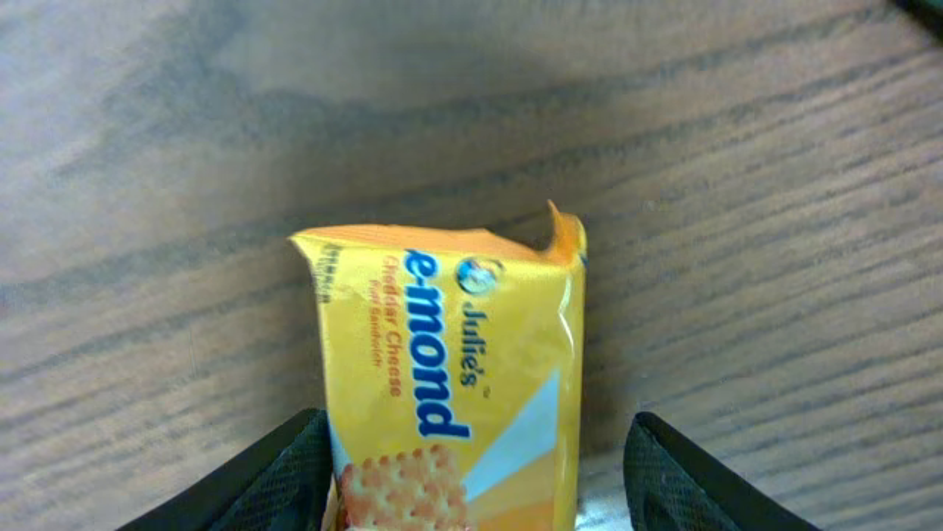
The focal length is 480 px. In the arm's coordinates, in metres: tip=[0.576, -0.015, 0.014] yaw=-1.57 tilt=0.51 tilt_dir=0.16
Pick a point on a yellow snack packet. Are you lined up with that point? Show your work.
Yellow snack packet: at (450, 304)
Where the gripper would land: (470, 436)
Offset right in the picture: about -0.002 m
Offset up in the picture: about 0.026 m
Picture right, in the arm's axes = (cos(yaw), sin(yaw)) = (cos(-1.57), sin(-1.57)) = (0.001, -1.000)
Picture up, in the arm's axes = (-sin(yaw), cos(yaw)) = (1.000, 0.001)
Move = offset right * picture right + offset up * picture up = -0.002 * (0.001, -1.000) + 0.026 * (1.000, 0.001) = (0.026, 0.002) m
Goal = tip + move = (0.576, -0.015) + (0.026, 0.002) = (0.602, -0.013) m
Length of the move = sqrt(0.026^2 + 0.002^2) = 0.026 m
Lined up (within 0.02 m)? 0.026 >= 0.02, so no
